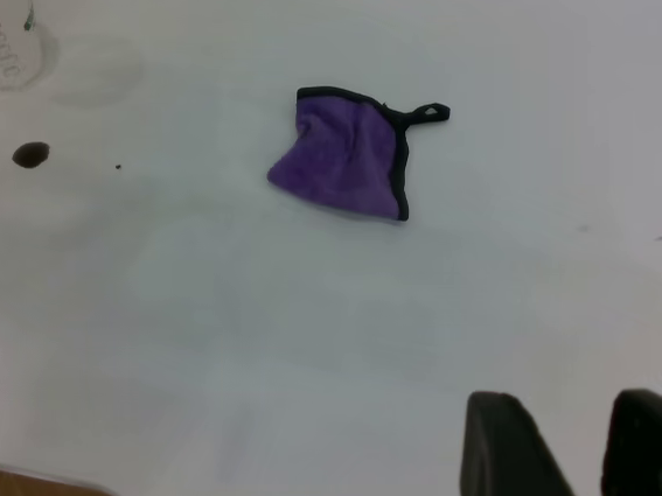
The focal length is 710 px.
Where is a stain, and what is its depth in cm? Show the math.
Pixel: (29, 154)
Edge pixels: (13, 155), (48, 155)
Size in the image = 48 − 13 = 35 px
Physical size ≈ 2.8 cm
Distance = focal length × physical size ÷ size in the image = 710 × 2.8 ÷ 35 = 56.8 cm
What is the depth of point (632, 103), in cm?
61.4
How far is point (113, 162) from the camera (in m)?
0.575
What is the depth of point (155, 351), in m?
0.492
